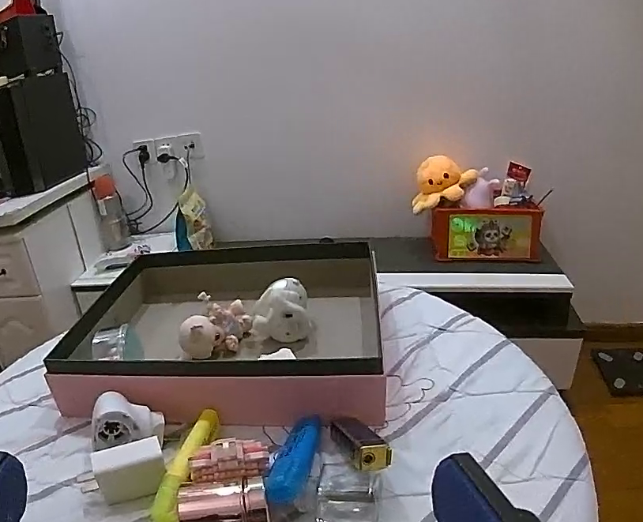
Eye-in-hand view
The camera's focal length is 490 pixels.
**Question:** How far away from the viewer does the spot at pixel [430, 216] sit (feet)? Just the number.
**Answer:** 5.1

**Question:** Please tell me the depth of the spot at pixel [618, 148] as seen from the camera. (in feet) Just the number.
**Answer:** 4.5

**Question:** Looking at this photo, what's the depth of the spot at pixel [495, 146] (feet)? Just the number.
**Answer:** 4.7

